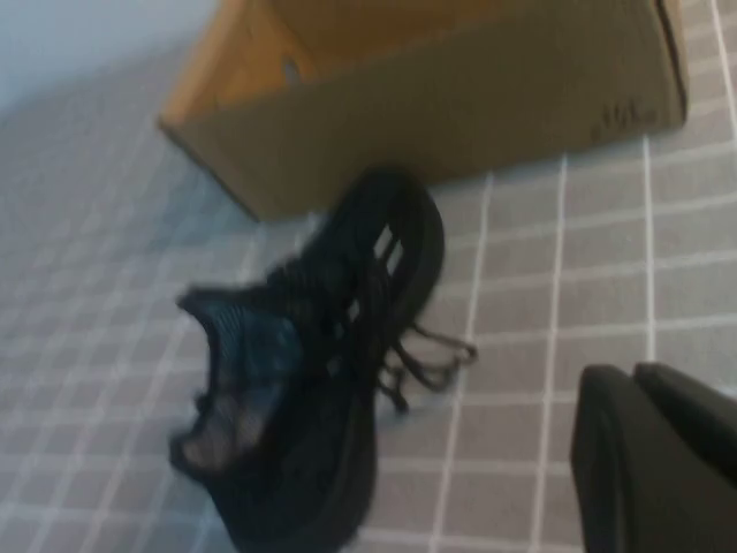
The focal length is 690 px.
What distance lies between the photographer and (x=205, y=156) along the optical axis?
1.639 feet

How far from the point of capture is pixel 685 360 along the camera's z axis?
0.331 metres

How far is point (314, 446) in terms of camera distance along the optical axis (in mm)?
368

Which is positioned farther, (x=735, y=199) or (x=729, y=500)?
(x=735, y=199)

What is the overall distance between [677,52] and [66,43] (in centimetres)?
88.1

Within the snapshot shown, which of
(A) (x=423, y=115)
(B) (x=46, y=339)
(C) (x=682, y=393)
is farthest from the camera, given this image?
(B) (x=46, y=339)

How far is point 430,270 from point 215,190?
10.75 inches

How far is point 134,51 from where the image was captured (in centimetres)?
98.1

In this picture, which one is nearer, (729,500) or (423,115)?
(729,500)

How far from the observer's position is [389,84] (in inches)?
16.34

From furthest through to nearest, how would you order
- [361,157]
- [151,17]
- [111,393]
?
[151,17] > [111,393] > [361,157]

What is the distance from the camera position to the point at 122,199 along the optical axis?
705 mm

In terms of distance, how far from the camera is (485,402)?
1.207 feet

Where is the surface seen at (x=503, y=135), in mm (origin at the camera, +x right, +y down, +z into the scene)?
(92, -95, 439)

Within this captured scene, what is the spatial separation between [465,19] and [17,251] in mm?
515

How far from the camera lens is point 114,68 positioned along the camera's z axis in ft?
3.192

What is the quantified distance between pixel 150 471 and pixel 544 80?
1.122ft

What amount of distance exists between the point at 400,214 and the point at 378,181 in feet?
0.096

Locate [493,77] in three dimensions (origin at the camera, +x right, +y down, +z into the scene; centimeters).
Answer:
(7.7, -11.9, 39.8)

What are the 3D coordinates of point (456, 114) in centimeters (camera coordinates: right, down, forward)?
(6.0, -10.5, 42.8)

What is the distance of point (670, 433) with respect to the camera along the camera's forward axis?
93 mm

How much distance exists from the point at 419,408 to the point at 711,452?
0.300 m

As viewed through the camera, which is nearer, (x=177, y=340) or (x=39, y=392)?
(x=177, y=340)
